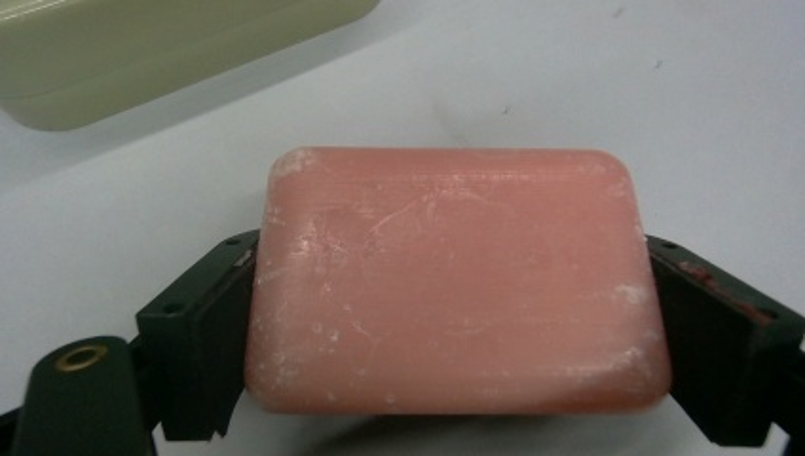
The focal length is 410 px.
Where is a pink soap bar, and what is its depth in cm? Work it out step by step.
Position in the image: (456, 295)
Edge pixels: (255, 281), (652, 281)
Apparent size = 652 - 255 = 397 px
Physical size ≈ 6.9 cm
Distance = focal length · physical size / apparent size = 410 · 6.9 / 397 = 7.1 cm
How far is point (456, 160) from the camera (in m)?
0.078
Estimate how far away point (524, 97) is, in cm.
12.1
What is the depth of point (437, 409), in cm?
6.5
